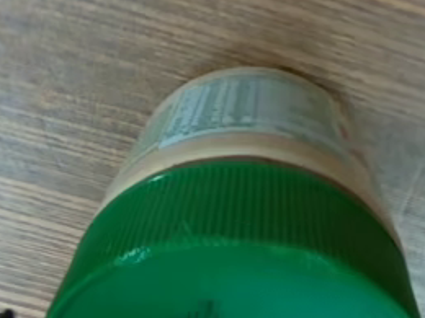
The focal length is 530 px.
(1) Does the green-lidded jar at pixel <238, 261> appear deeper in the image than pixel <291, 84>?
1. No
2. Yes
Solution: 1
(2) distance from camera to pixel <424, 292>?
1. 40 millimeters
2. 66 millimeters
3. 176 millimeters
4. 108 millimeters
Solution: 3
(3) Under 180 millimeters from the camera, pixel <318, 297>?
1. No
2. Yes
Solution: 2
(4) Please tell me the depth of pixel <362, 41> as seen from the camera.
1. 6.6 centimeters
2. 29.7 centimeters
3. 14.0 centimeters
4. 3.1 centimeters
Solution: 3
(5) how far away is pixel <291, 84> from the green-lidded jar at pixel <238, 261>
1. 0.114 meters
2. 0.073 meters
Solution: 2
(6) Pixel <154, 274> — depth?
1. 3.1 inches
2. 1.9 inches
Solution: 1
